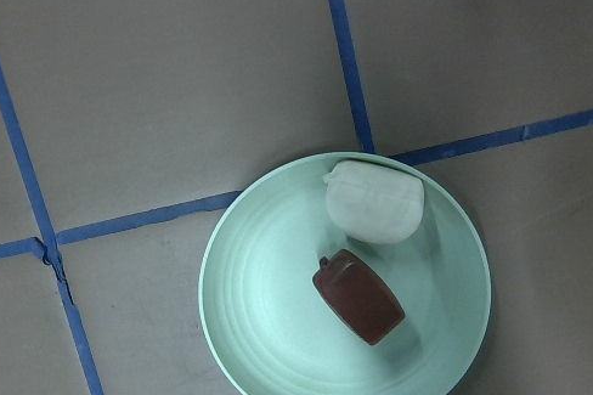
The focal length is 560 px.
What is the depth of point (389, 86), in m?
0.39
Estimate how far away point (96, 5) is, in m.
0.38
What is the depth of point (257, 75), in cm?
38.6
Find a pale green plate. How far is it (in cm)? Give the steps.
Location: (281, 345)
Opposite edges: (199, 292), (490, 292)
Size in pixels = 490 - 199 = 291 px
Actual size ~ 19.8 cm
Depth = focal length * actual size / size in pixels = 560 * 19.8 / 291 = 38.1 cm
